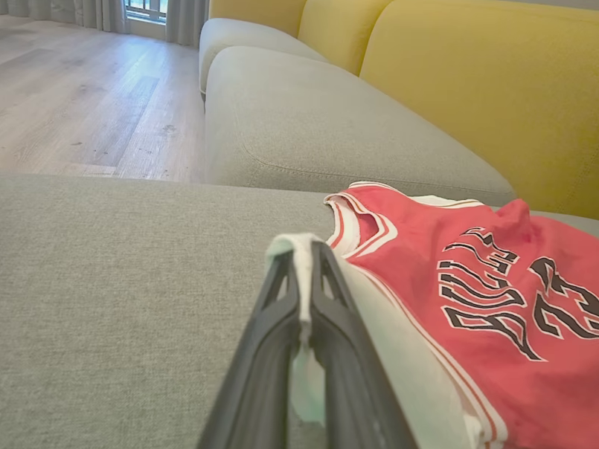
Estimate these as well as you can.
the yellow backrest seen at <541, 90> or the surface at <166, 10> nearer to camera
[a] the yellow backrest seen at <541, 90>
[b] the surface at <166, 10>
-> [a] the yellow backrest seen at <541, 90>
which is deeper the surface at <442, 72> or the surface at <121, 372>
[a] the surface at <121, 372>
[b] the surface at <442, 72>
-> [b] the surface at <442, 72>
Less than 10 centimetres from the camera: is that where the surface at <552, 447> is?
[a] Yes
[b] No
-> [b] No
Which has more distance from the camera: the surface at <3, 308> or the surface at <234, 217>?
[a] the surface at <234, 217>
[b] the surface at <3, 308>
-> [a] the surface at <234, 217>
camera to the surface at <181, 11> distance pls
[a] 86.6 centimetres
[b] 305.6 centimetres
[c] 574.0 centimetres
[d] 162.7 centimetres
-> [b] 305.6 centimetres
